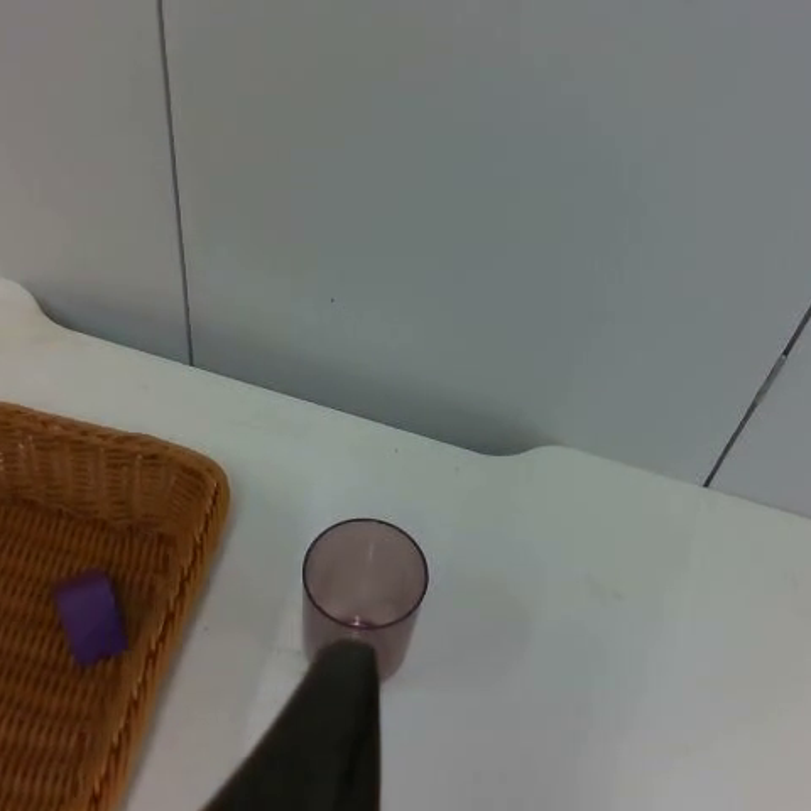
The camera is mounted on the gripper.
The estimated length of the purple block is 50 mm.
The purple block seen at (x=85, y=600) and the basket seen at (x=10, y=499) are 116 mm apart.
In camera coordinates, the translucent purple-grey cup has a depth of 614 mm.
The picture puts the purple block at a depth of 599 mm.
